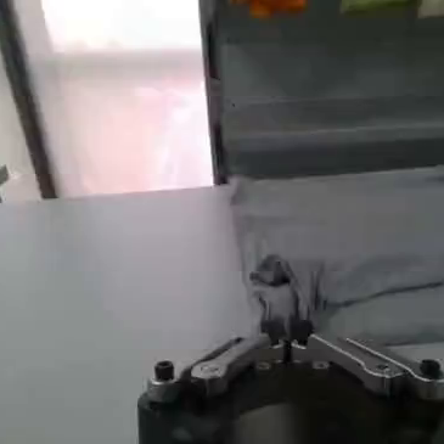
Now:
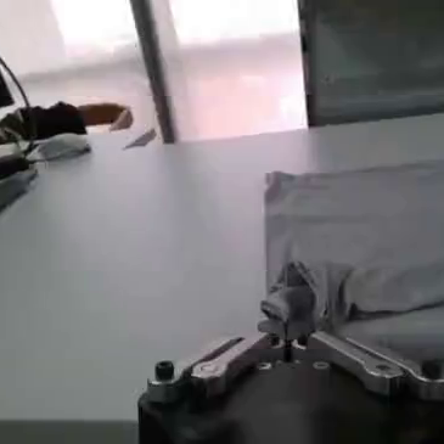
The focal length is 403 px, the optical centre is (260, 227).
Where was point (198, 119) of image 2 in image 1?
[79, 141]
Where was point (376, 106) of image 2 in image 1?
[292, 141]
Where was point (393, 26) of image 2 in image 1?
[302, 53]
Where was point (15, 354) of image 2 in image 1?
out of view
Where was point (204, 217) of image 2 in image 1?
[68, 410]
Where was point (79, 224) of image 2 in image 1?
out of view
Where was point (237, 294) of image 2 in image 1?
out of view
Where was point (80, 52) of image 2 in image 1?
out of view
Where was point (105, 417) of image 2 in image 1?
out of view
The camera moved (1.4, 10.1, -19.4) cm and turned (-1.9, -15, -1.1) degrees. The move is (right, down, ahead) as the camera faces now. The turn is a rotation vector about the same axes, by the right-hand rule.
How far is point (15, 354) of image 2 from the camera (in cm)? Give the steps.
In image 1: out of view, so can't triangulate
Estimated depth ≈ 26.9 cm
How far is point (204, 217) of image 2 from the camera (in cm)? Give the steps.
In image 1: (68, 410)
Lens distortion: small
With the camera's turn undone = (68, 410) rotated by (1.9, 15, 1.1) degrees = (184, 377)
Disparity in y = 377 − 217 = 160 px
Pixels from centre = 377 − 227 = 150 px
Depth = (focal length × move down − pixels from centre × move ahead) ÷ disparity = (403 × 10.1 − 150 × (-19.4)) ÷ 160 = (4070.3 − (-2910)) ÷ 160 = 6980.3 ÷ 160 = 43.6 cm
